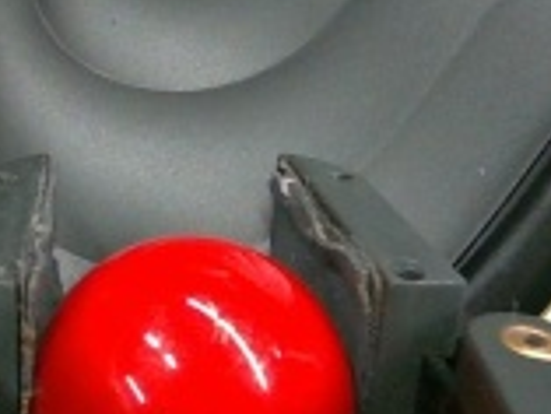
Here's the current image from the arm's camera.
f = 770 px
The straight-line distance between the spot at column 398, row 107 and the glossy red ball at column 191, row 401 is 0.085 meters.
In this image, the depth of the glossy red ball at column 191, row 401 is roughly 0.069 meters.
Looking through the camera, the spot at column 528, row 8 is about 0.150 meters away.
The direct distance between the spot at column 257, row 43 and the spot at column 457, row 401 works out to 0.099 meters.
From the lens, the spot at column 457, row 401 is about 0.076 meters away.
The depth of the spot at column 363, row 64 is 0.148 meters.
